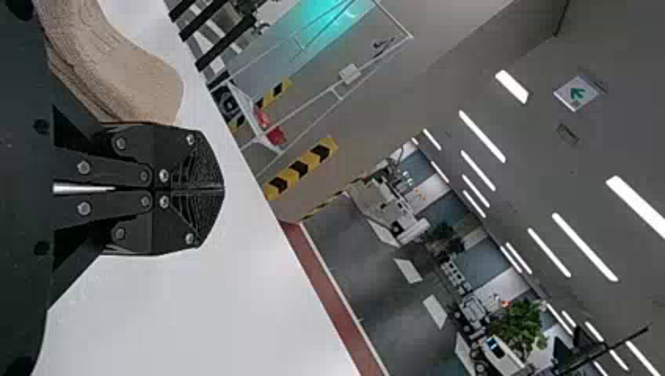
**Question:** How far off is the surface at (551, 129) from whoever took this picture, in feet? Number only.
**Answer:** 12.6

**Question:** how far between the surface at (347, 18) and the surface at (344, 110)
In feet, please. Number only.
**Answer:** 2.5

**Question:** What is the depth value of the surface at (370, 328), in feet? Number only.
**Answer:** 10.4

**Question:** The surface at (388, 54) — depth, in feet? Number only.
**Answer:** 7.3

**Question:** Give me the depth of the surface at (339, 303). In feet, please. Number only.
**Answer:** 9.6

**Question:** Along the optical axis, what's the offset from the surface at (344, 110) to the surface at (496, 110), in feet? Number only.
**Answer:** 8.5

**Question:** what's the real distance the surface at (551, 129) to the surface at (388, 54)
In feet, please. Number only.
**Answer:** 8.7

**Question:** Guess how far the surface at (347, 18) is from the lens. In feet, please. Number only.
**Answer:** 8.2

